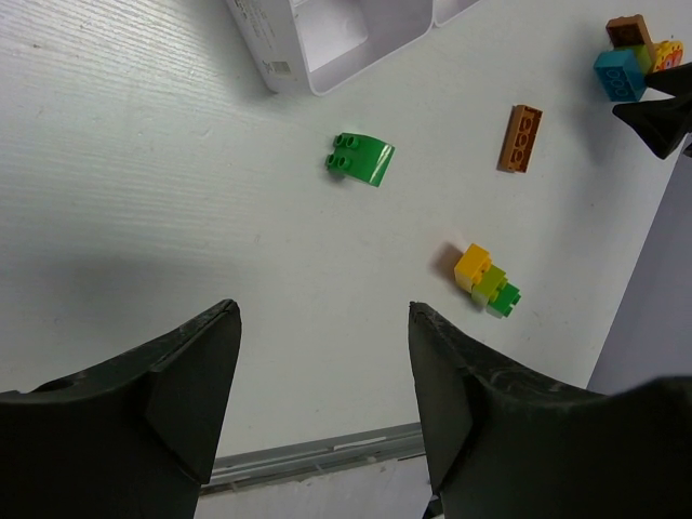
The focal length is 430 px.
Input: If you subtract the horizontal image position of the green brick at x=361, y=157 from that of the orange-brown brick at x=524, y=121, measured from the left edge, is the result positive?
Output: yes
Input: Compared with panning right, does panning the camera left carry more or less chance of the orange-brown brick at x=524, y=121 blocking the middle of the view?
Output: less
